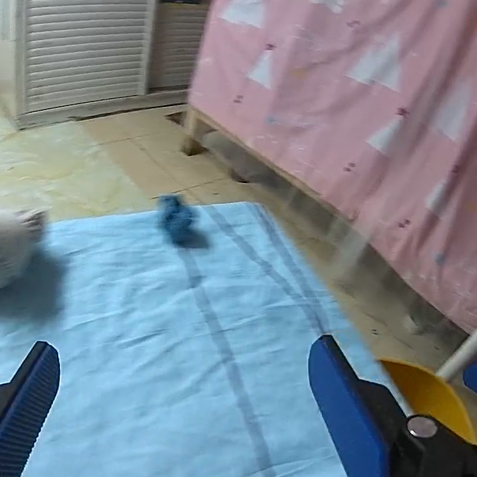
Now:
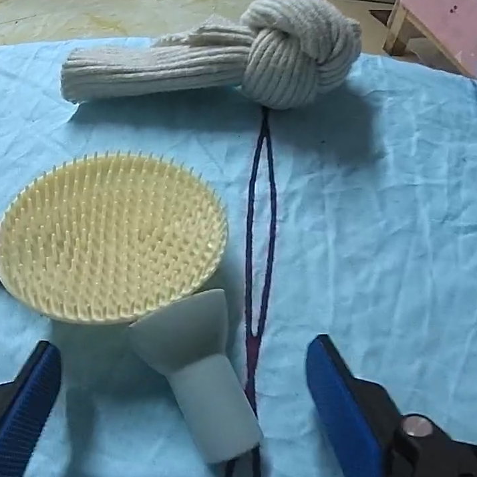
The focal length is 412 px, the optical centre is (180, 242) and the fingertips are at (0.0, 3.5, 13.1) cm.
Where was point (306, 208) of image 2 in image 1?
[7, 357]
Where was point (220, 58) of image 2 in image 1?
out of view
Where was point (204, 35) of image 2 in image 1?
out of view
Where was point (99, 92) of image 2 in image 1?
out of view
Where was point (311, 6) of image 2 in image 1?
out of view
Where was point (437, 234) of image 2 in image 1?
[104, 353]
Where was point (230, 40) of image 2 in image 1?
out of view
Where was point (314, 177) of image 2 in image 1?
[15, 334]
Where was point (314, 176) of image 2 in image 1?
[15, 333]
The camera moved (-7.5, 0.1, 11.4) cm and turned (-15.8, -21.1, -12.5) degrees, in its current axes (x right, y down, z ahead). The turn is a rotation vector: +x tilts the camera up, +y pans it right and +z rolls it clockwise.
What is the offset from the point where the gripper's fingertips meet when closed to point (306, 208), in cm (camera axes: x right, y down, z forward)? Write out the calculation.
Match in image 1: (7, 357)
Lens distortion: too large to triangulate
Estimated depth ≈ 16.7 cm
Right of the camera ≈ 5.3 cm
Down from the camera ≈ -1.4 cm
From the fingertips = (right, down, depth) − fingertips = (5.3, -1.4, 16.7) − (0.0, 3.5, 13.1) = (5.3, -4.9, 3.6) cm
Would closing now pinch that exact spot? no
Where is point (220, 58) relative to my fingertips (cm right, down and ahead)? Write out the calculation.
Match in image 1: out of view, so can't triangulate
Estimated depth ≈ 17.4 cm
Right of the camera ≈ 1.8 cm
Down from the camera ≈ -8.4 cm
From the fingertips = (right, down, depth) − fingertips = (1.8, -8.4, 17.4) − (0.0, 3.5, 13.1) = (1.8, -11.9, 4.3) cm
Would closing now pinch that exact spot? no
